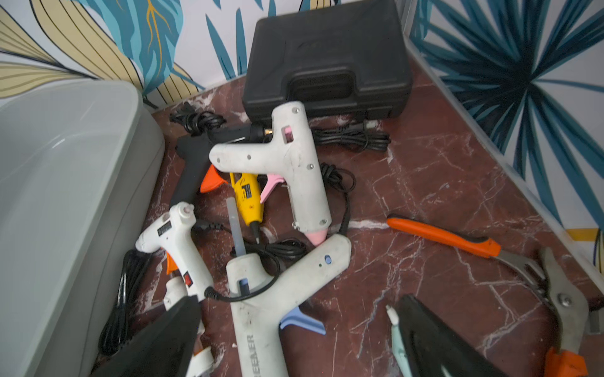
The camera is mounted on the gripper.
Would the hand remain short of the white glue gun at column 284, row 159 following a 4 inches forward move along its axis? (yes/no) yes
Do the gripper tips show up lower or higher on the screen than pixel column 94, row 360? higher
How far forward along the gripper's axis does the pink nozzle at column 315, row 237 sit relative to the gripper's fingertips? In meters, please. 0.141 meters
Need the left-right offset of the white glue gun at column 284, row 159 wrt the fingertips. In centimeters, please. left by 1.7 centimeters
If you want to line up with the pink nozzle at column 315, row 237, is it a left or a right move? right
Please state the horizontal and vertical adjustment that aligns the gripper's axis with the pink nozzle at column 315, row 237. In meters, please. right by 0.021 meters; down by 0.079 meters
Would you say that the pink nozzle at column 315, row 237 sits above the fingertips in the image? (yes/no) yes
